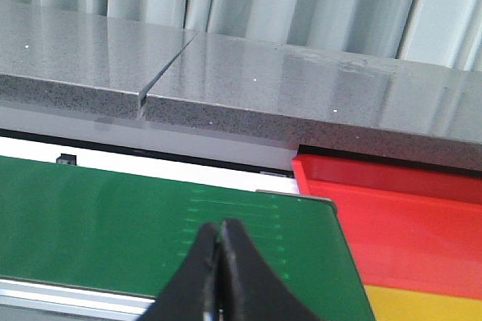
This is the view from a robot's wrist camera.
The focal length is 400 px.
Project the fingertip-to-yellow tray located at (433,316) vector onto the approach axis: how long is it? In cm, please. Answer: 17.6 cm.
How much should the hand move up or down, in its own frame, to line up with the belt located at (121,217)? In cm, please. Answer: Down by 10.0 cm.
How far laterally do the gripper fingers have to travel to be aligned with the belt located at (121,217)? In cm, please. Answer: Left by 8.0 cm.
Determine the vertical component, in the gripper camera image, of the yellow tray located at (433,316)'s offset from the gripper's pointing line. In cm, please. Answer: Down by 18.9 cm.
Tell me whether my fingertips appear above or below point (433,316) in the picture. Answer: Above.
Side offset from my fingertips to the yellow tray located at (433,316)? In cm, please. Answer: Right by 17.9 cm.
